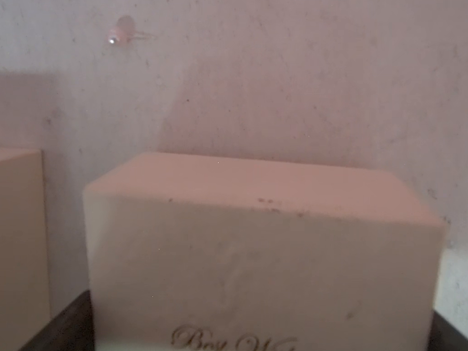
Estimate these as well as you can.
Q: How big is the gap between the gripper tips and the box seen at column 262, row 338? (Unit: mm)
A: 16 mm, roughly.
